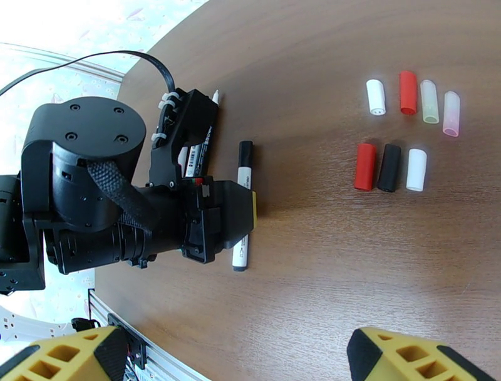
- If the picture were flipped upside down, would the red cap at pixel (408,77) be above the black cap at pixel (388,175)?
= no
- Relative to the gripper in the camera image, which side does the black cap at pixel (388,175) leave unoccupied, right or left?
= left
